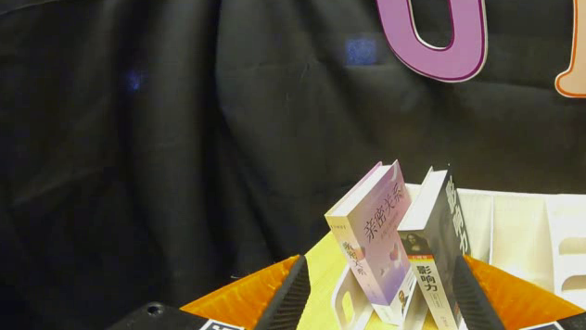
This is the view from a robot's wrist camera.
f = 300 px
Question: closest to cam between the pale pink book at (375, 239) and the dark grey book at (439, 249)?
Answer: the dark grey book

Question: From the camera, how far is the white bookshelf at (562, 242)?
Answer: ~245mm

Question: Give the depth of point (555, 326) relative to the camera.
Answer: ~50mm

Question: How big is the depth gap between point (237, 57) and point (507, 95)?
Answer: ~212mm

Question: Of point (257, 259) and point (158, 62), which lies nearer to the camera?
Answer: point (158, 62)

